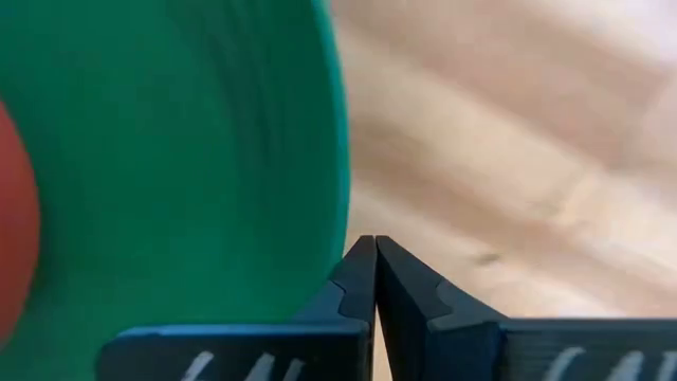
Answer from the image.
Q1. Relative to the camera, is point column 513, row 36 farther off than point column 152, row 305? True or false?
A1. False.

Q2. Could you estimate how far point column 266, row 97 is from the camera?
A2. 0.116 m.

Q3. Give me the depth of point column 363, row 126.
A3. 0.121 m.

Q4. distance from camera to point column 55, row 108?
A4. 0.118 m.

Q5. Determine the distance from point column 648, row 276 to point column 152, row 305.
A5. 0.192 m.

Q6. Estimate the true distance between point column 584, row 206 and point column 363, row 126.
A6. 0.086 m.

Q7. What's the distance from my viewpoint to point column 584, row 206?
A7. 0.125 m.

Q8. what's the real distance point column 55, row 108 to point column 266, row 97
A8. 0.074 m.

